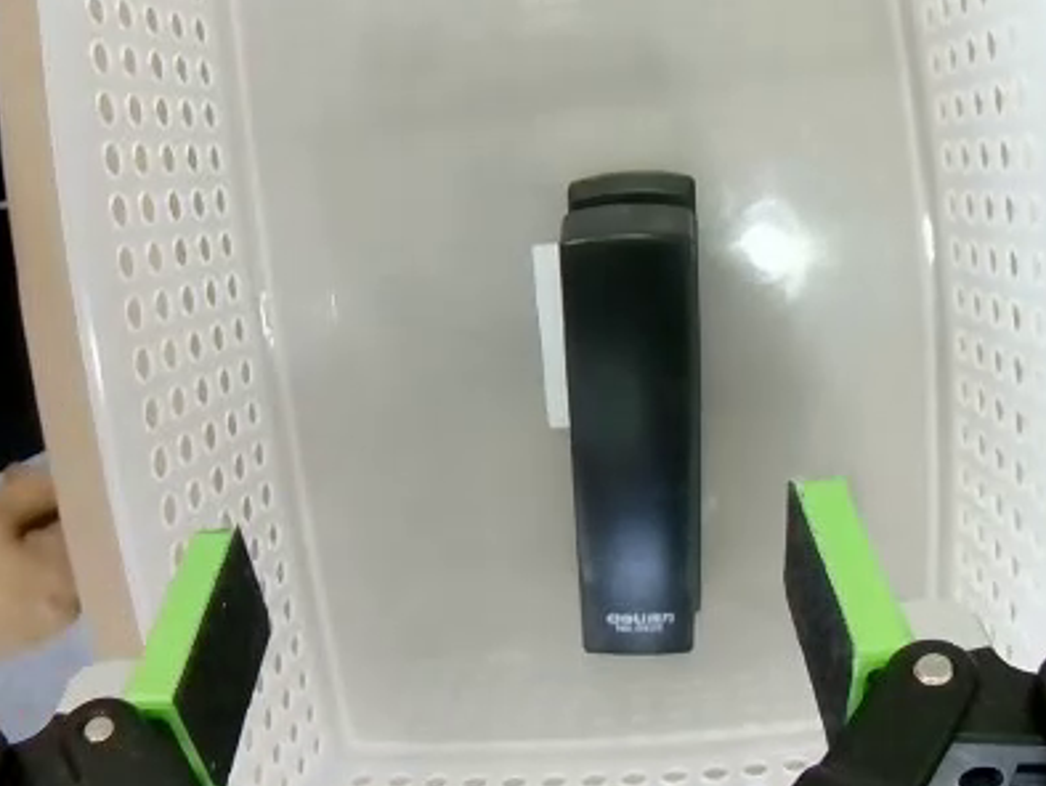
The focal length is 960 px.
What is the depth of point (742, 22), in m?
0.238
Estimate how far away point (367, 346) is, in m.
0.267
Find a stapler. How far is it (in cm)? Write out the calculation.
Position in the image: (627, 418)
Edges: (570, 415), (700, 412)
Apparent size = sqrt((700 - 570)^2 + (415 - 412)^2) = 130 px
Real size: about 2.8 cm
Distance = focal length * real size / apparent size = 960 * 2.8 / 130 = 20.7 cm
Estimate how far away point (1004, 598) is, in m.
0.197
